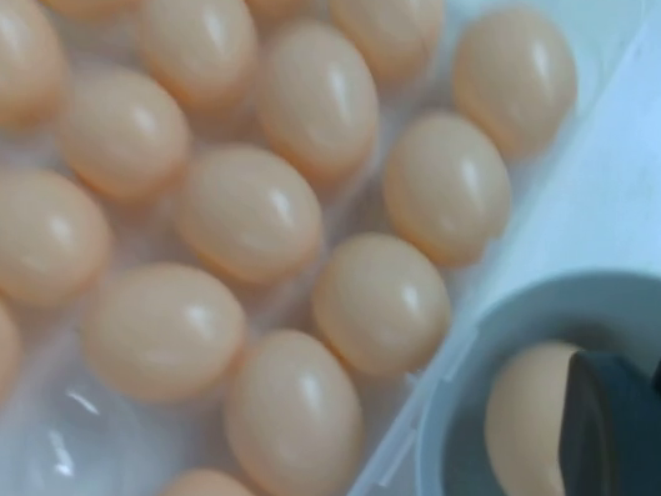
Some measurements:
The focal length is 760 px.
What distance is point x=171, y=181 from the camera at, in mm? In camera coordinates, point x=171, y=181 has a depth of 283 mm.
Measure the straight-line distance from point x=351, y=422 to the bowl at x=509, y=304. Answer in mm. Straight-line distance, point x=351, y=422 to the bowl at x=509, y=304: 62 mm.
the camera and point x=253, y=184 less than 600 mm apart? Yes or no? yes
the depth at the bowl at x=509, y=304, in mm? The distance from the camera to the bowl at x=509, y=304 is 231 mm.
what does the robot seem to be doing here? it seems to be moving eggs between a clear plastic tray and a round grey container.
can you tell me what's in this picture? a clear plastic tray holds rows of light brown eggs, next to a round grey container with another egg in it and a dark gripper part at the edge.
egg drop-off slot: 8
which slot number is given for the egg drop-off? slot 8
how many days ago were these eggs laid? can't tell from a photo
